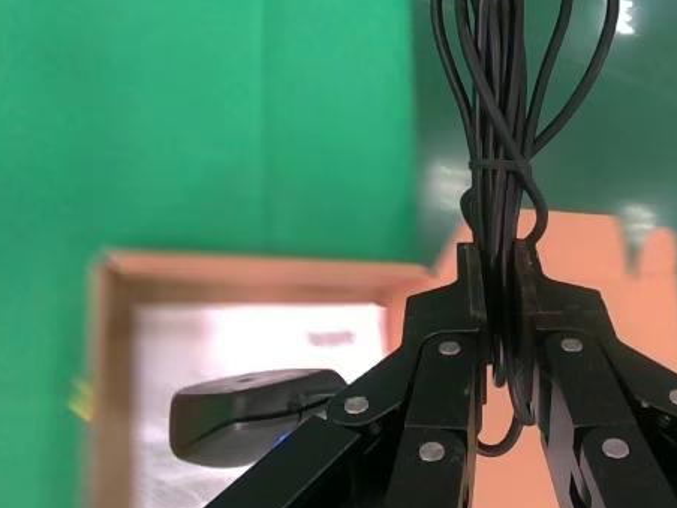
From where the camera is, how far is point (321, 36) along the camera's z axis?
46.4 cm

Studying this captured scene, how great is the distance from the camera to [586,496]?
0.083 m

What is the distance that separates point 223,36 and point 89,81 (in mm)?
88

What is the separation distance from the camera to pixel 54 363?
35.0 centimetres

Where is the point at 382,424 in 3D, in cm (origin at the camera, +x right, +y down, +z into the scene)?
(0.7, 2.6, 10.0)

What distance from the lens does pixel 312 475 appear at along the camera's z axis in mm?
88

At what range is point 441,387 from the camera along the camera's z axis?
10.2 centimetres

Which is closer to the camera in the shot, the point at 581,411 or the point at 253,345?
the point at 581,411

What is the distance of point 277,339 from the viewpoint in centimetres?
39.9

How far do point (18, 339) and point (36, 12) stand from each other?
0.174m

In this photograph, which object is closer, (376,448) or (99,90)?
(376,448)

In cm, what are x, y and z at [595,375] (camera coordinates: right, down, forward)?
(4.1, 2.0, 9.9)

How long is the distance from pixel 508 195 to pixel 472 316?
0.031 metres

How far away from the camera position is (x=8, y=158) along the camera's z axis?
361mm

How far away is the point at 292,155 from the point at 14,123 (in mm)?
151

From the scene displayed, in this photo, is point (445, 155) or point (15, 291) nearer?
point (15, 291)

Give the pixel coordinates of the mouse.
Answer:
[244,415]

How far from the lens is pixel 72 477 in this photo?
343 millimetres
